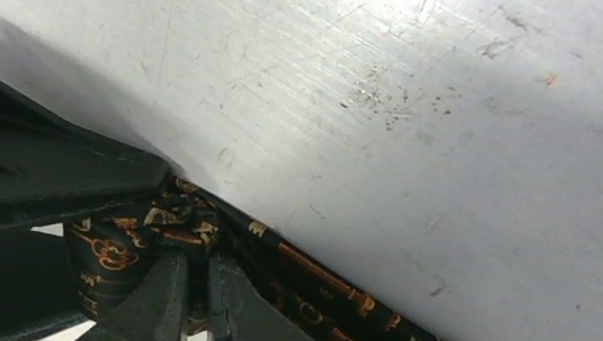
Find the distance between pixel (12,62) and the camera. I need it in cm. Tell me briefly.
In this image, the depth of pixel (12,62) is roughly 15.8 cm.
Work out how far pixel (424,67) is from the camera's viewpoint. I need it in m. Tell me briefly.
The camera sees pixel (424,67) at a depth of 0.099 m.
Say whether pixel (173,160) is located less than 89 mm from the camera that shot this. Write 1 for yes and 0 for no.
0
